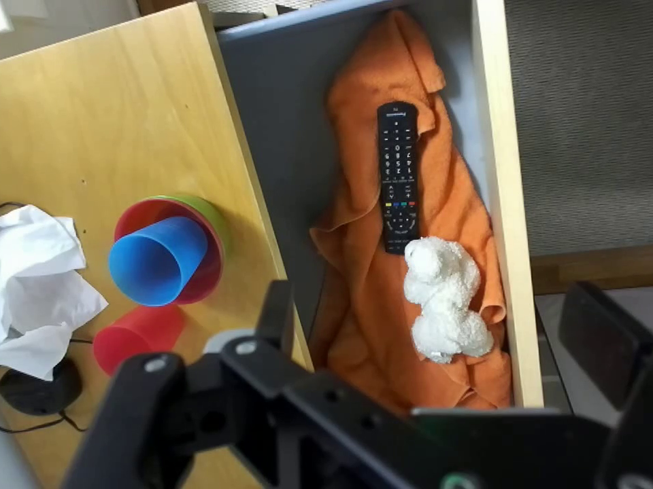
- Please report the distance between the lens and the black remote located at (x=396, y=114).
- 65.1 centimeters
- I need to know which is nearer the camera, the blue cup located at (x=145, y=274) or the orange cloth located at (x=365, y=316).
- the blue cup
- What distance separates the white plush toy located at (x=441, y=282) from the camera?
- 66.1 centimeters
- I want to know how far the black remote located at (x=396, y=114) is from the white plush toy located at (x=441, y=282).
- 22.9 centimeters
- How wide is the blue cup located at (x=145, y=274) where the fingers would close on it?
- 9.4 centimeters
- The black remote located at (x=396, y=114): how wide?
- 5.0 centimeters
